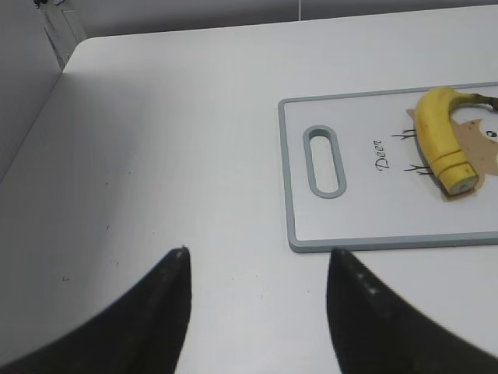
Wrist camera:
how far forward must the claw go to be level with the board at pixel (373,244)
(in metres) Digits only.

0.224

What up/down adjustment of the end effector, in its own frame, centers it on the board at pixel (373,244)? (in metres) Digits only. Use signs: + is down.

0.121

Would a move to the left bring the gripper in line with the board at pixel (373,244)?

No

